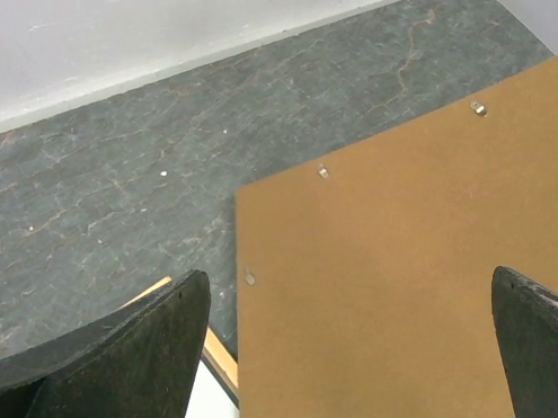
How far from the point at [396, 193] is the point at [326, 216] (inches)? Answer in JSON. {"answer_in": 3.2}
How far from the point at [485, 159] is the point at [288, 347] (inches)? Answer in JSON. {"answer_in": 10.4}
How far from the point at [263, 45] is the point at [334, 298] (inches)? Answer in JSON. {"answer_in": 17.4}
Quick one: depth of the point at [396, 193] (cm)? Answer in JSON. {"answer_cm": 47.8}
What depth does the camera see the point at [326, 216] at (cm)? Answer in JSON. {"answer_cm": 51.7}
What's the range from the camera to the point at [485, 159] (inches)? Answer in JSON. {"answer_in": 17.1}
